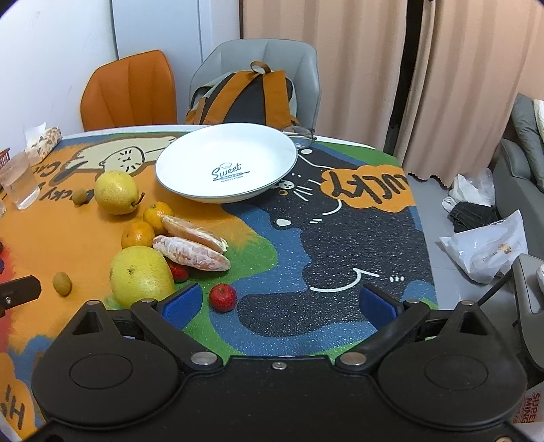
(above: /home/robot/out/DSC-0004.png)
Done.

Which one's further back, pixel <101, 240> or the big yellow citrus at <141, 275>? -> Between pixel <101, 240> and the big yellow citrus at <141, 275>, the one lying at greater depth is pixel <101, 240>.
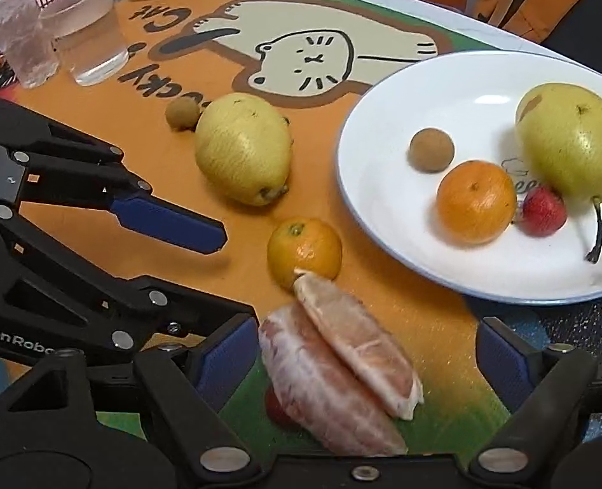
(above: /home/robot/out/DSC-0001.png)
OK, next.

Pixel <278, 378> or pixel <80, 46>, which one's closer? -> Of pixel <278, 378> and pixel <80, 46>, the one nearer the lens is pixel <278, 378>.
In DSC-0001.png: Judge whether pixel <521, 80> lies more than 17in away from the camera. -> No
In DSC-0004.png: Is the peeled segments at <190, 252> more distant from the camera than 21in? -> No
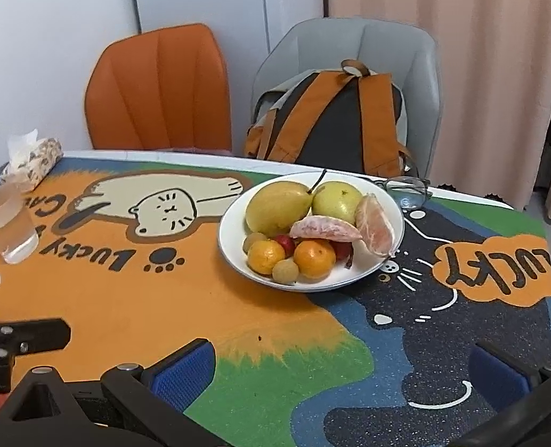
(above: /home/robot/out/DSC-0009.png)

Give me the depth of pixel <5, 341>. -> The image puts pixel <5, 341> at a depth of 6.4in.
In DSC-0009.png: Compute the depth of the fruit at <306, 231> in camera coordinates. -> Measured from the camera, the fruit at <306, 231> is 15.9in away.
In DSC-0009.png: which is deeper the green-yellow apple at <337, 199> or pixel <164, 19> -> Between the green-yellow apple at <337, 199> and pixel <164, 19>, the more distant from the lens is pixel <164, 19>.
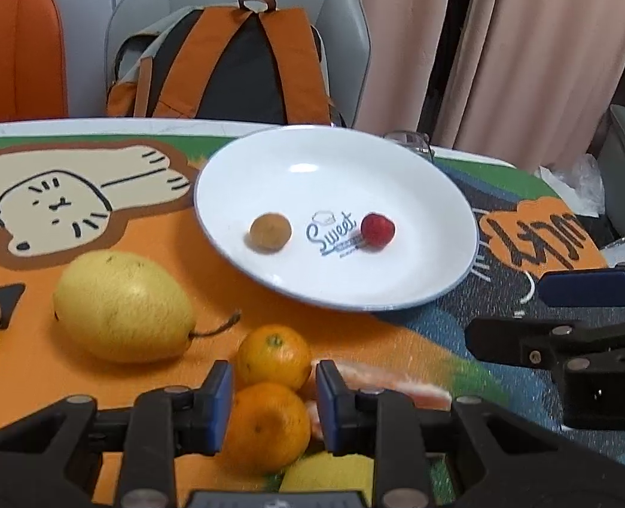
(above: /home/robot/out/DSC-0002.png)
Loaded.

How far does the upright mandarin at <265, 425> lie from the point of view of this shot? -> The upright mandarin at <265, 425> has a depth from the camera of 7.5in.
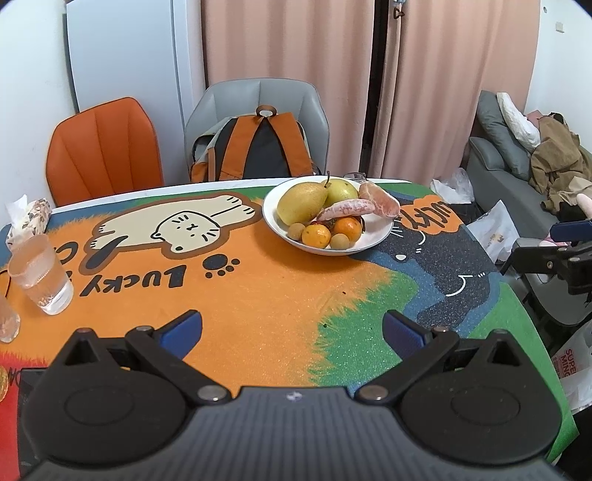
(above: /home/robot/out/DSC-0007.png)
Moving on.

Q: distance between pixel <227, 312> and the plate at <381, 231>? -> A straight line from pixel <227, 312> to the plate at <381, 231> would be 10.1in long.
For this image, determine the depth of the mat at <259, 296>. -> From the viewpoint of this photo, the mat at <259, 296> is 13.7in away.
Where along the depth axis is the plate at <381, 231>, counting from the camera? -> In camera coordinates, the plate at <381, 231> has a depth of 16.2in.
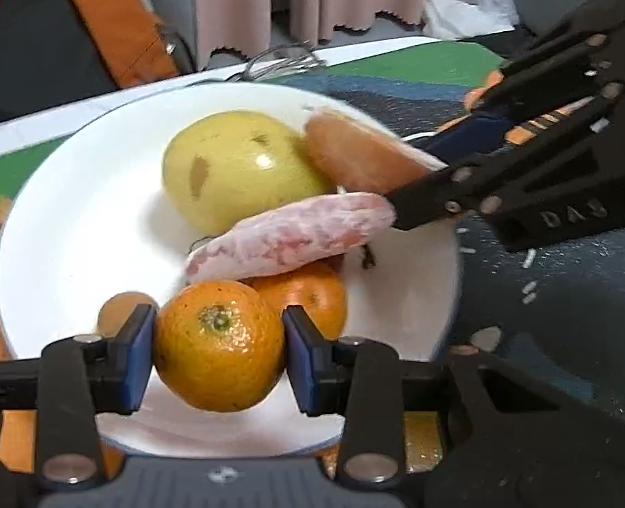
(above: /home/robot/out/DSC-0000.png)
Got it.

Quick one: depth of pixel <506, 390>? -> The estimated depth of pixel <506, 390> from the camera is 3.8in.
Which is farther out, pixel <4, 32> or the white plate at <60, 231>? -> Comparing how far pixel <4, 32> and the white plate at <60, 231> are from the camera, the farther is pixel <4, 32>.
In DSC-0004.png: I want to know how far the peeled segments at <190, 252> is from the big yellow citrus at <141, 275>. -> The real-world distance between the peeled segments at <190, 252> and the big yellow citrus at <141, 275> is approximately 2.1in.
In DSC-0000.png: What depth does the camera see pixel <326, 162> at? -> The z-distance from the camera to pixel <326, 162> is 8.6in.
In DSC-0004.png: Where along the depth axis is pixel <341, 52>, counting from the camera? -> The estimated depth of pixel <341, 52> from the camera is 46.5in.
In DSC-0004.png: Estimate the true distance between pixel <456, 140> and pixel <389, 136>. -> As the crow flies, pixel <456, 140> to pixel <389, 136> is 19.4in.
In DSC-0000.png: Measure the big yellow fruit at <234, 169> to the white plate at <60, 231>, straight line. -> The big yellow fruit at <234, 169> and the white plate at <60, 231> sit about 3.7in from each other.
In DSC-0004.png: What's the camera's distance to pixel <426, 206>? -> The camera depth at pixel <426, 206> is 58.3in.
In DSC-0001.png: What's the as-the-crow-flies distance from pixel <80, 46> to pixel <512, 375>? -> The direct distance between pixel <80, 46> and pixel <512, 375> works out to 20.4in.
